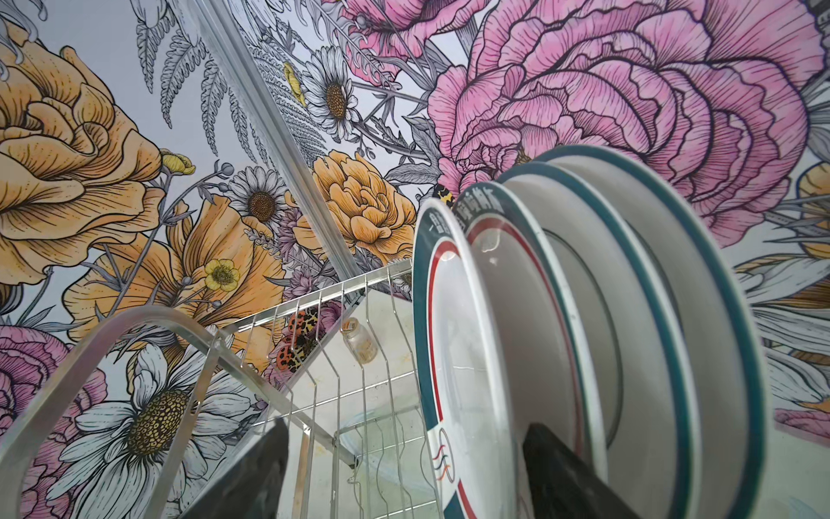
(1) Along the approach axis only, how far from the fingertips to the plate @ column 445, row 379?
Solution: 8cm
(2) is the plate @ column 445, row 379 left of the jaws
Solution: No
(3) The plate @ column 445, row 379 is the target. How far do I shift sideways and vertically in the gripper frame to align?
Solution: Right: 2cm and down: 6cm
